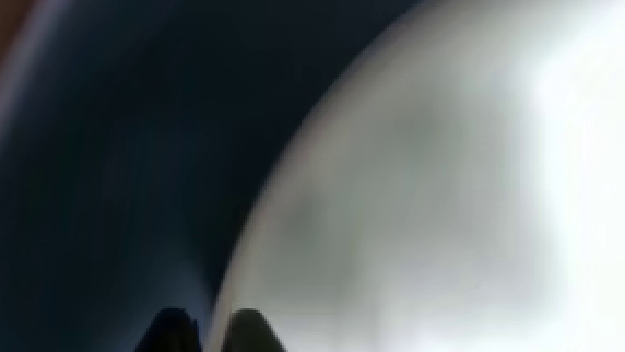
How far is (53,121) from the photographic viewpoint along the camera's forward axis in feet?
0.253

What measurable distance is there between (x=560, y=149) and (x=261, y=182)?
53mm

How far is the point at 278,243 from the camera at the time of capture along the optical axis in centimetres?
12.1

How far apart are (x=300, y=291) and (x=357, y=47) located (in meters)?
0.042

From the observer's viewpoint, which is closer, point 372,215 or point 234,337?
point 234,337

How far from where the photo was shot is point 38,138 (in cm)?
7.6

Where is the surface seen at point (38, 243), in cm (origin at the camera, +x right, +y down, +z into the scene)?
(-3.4, 0.8, 8.4)

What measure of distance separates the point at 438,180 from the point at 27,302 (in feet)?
0.233

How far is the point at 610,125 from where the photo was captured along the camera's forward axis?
13.2 centimetres

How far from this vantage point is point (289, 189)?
0.120 m

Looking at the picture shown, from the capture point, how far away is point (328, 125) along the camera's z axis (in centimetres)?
12.1

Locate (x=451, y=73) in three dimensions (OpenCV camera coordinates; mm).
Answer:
(23, -18, 125)

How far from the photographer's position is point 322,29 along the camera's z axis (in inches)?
4.46

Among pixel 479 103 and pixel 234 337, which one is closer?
pixel 234 337

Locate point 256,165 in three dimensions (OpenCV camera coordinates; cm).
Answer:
(-0.9, -0.2, 11.6)

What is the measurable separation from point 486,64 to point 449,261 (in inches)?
1.35

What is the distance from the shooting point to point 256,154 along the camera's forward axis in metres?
0.115

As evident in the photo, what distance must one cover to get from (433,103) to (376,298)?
3.5 cm

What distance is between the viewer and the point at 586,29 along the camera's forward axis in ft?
0.422

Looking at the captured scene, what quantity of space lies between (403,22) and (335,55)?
0.044ft

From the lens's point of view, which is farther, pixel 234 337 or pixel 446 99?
pixel 446 99
